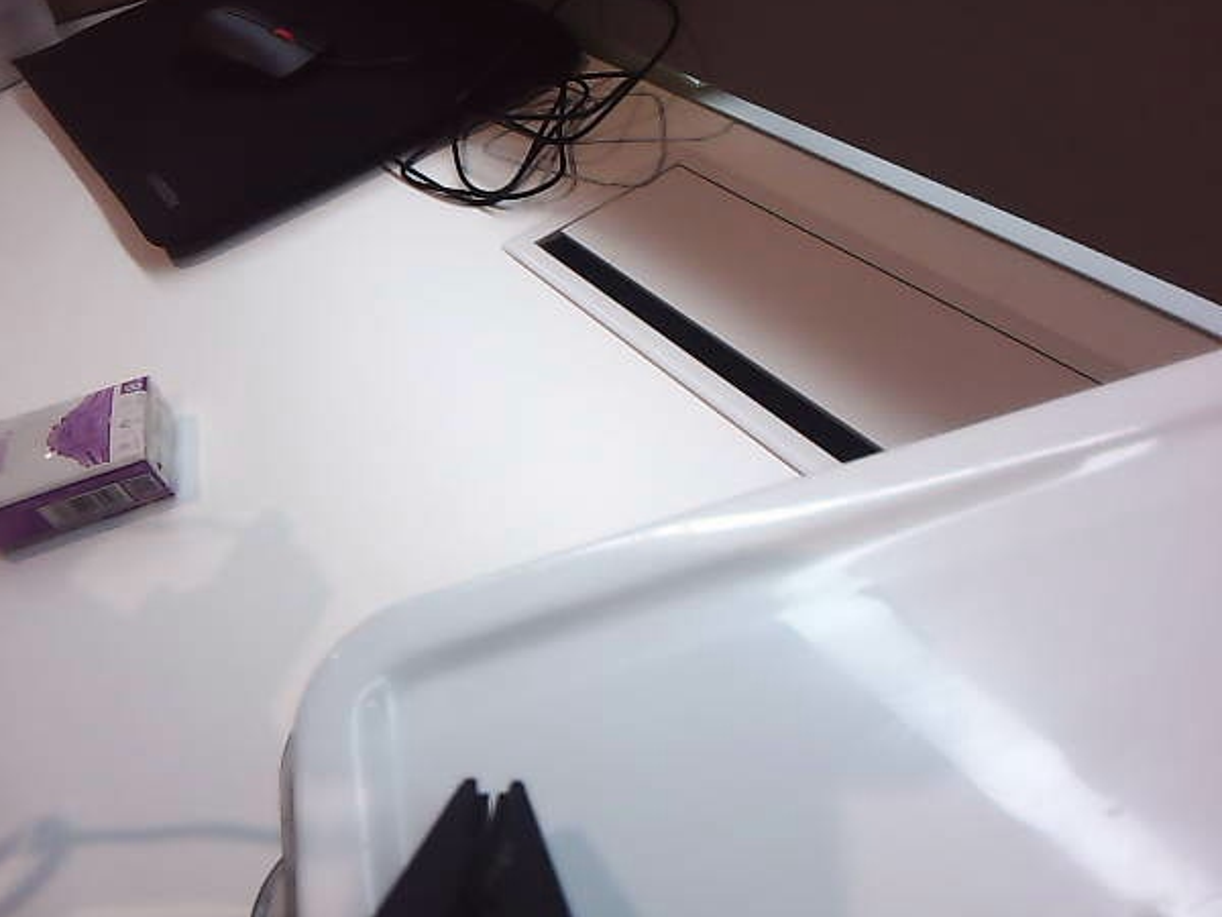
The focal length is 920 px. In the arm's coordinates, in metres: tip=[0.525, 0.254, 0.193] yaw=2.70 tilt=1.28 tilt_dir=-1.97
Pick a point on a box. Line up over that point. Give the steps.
Box: at (62, 467)
Spot straight below the gripper: below the picture
Gap right in the picture ≈ -0.213 m
Gap up in the picture ≈ 0.193 m
Picture right, in the arm's axes = (cos(yaw), sin(yaw)) = (cos(2.70), sin(2.70)) = (-0.904, 0.427)
Picture up, in the arm's axes = (-sin(yaw), cos(yaw)) = (-0.427, -0.904)
Move = gap right × picture right + gap up × picture up = -0.213 × (-0.904, 0.427) + 0.193 × (-0.427, -0.904) = (0.110, -0.265) m
New position = tip + move = (0.525, 0.254) + (0.110, -0.265) = (0.635, -0.011) m
Length of the move = √(0.110² + (-0.265)²) = 0.287 m
Lined up before the move (within 0.02 m)? 0.287 ≥ 0.02, so no
